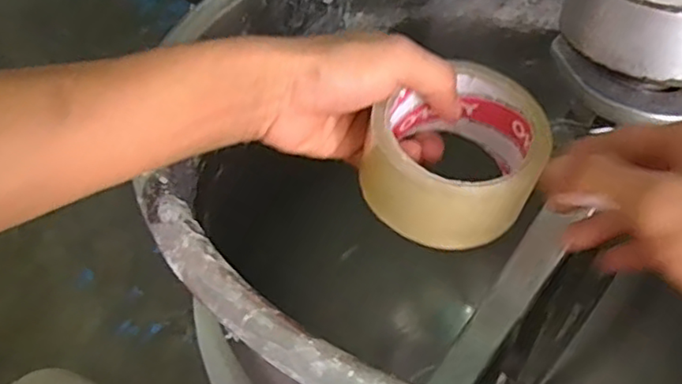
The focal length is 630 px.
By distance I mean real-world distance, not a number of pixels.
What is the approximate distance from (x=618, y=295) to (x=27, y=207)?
619 mm

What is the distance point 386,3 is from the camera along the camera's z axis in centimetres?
60.5

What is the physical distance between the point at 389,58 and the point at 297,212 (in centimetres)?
46.2

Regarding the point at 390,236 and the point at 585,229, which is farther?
the point at 390,236

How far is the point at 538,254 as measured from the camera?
1.317 ft

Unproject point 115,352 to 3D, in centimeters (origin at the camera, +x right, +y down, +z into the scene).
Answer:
(-37.3, 26.6, 103.6)

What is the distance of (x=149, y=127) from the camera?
292 mm

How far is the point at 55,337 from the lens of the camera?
1.061 meters

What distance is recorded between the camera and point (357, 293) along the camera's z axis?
77.4 centimetres

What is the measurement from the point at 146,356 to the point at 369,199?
2.640ft

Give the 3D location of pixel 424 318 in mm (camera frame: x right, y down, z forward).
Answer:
(85, 129, 640)

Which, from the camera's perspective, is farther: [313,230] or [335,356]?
[313,230]

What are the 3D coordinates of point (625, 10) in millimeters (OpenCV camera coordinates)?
(138, -88, 303)

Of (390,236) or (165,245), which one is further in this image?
(390,236)

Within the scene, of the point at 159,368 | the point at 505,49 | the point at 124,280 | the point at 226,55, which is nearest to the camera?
the point at 226,55

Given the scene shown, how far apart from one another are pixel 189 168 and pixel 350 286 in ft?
1.229

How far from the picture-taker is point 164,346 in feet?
3.375

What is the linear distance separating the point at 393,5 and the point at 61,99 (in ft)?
1.331

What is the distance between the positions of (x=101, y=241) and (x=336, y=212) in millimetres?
602

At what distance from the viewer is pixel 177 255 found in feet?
0.979

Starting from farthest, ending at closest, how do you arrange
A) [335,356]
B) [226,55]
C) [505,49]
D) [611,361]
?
1. [611,361]
2. [505,49]
3. [226,55]
4. [335,356]

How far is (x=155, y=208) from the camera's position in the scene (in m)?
0.319

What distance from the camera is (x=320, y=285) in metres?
0.773
